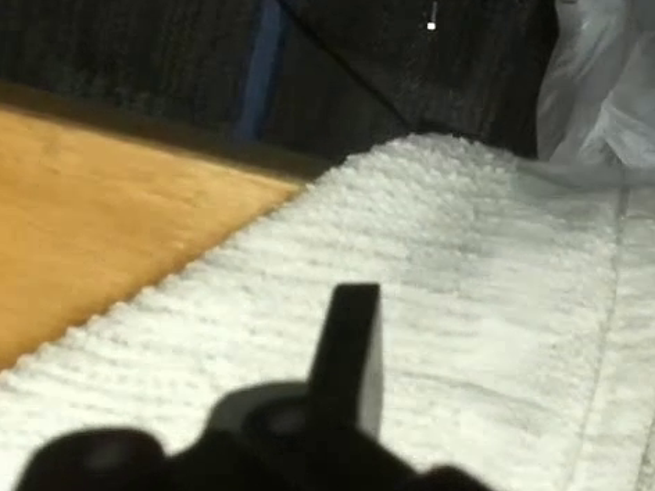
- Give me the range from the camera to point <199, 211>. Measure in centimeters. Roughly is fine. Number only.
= 25
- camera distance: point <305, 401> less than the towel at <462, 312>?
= yes
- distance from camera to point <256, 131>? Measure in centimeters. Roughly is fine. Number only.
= 124
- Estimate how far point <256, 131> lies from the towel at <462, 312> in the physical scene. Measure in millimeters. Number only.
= 1027
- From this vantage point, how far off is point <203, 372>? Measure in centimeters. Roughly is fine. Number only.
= 26
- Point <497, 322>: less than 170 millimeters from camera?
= no
